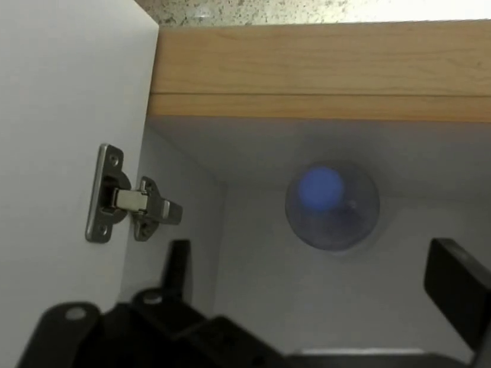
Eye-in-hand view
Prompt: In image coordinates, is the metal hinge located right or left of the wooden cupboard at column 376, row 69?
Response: left

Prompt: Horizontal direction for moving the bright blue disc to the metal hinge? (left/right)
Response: left

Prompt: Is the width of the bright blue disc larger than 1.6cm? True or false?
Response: true

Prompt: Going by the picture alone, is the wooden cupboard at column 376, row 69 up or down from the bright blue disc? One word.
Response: up

